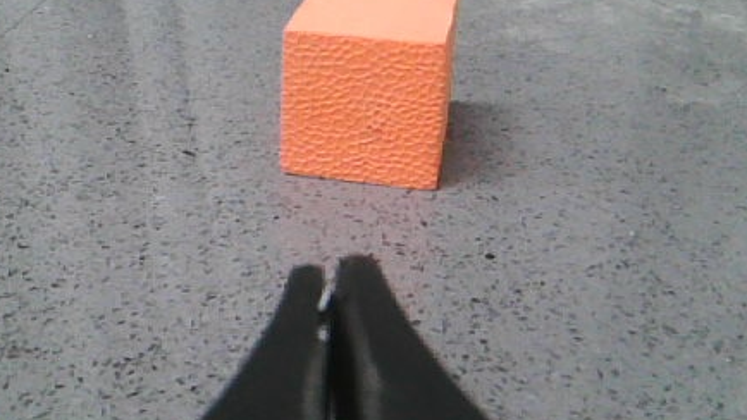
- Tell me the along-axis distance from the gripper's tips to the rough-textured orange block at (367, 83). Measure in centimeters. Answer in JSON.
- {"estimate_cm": 18.9}
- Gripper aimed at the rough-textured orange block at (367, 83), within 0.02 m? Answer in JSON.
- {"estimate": false}
